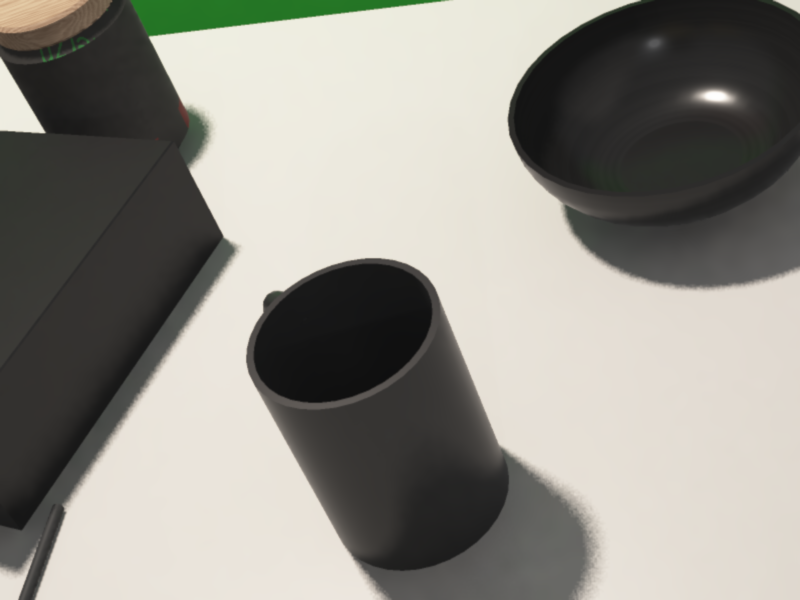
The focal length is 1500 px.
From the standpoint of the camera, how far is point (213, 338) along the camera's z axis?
2.395 ft

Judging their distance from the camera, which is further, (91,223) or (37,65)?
(37,65)

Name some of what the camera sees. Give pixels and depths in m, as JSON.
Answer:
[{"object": "mug", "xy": [394, 439], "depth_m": 0.543}]

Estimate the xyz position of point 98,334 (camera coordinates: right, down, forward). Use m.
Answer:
(-0.142, 0.016, 0.707)

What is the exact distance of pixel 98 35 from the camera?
78.4cm

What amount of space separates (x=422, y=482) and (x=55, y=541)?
0.645 ft

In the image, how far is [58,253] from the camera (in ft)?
2.30

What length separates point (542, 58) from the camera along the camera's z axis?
2.381ft

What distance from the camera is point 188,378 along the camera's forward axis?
71.5 centimetres

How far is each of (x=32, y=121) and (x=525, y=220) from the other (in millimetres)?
361

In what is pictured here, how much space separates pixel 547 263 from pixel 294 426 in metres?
0.20

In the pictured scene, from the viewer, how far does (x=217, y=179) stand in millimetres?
823

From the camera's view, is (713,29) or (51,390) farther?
(713,29)

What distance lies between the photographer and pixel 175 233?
0.75 meters

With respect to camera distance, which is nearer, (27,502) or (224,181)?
(27,502)

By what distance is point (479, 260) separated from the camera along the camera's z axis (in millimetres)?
711

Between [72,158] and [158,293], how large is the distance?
0.08 metres

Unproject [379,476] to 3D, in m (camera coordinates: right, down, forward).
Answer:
(-0.008, 0.065, 0.554)
